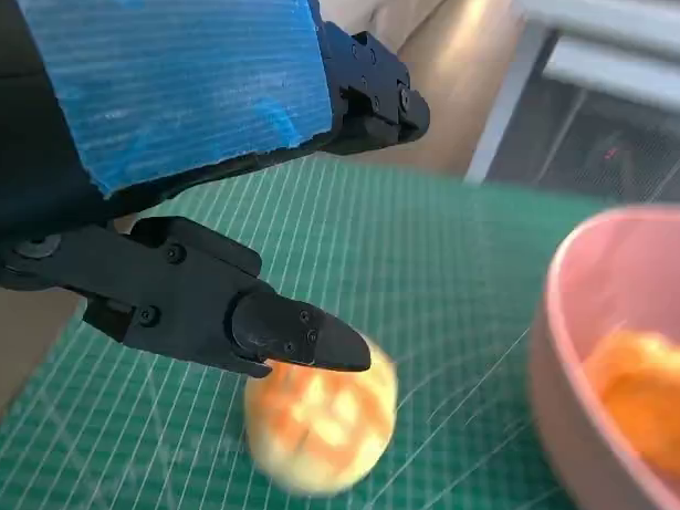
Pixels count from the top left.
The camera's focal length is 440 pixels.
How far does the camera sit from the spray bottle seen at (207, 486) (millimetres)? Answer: spray bottle not found
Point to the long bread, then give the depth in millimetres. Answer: long bread not found
In this picture, how far from the camera is the bowl seen at (566, 355) (millimetres)? Answer: 158 mm
